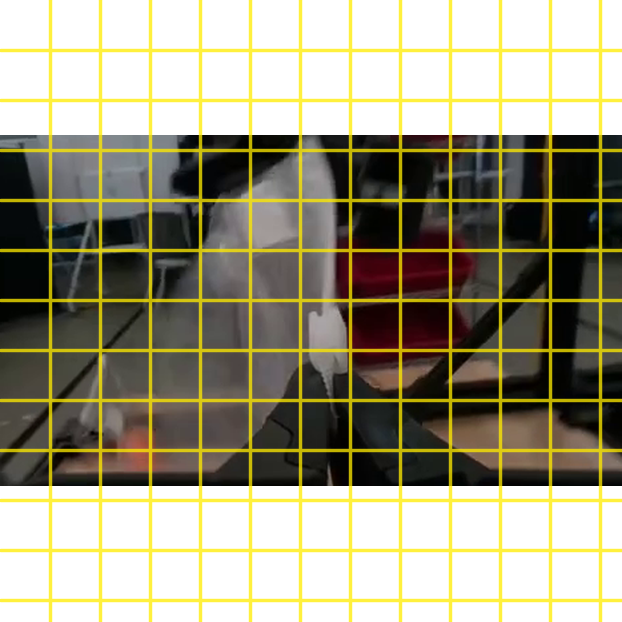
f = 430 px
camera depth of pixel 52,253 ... 14.2 feet
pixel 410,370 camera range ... 2.6 feet
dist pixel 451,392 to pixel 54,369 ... 10.1 feet
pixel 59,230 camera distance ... 14.3 feet
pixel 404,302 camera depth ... 6.9 feet
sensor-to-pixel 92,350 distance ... 10.7 feet
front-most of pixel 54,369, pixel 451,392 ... Pixel 451,392
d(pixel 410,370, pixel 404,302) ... 4.4 feet
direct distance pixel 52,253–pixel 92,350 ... 5.6 feet
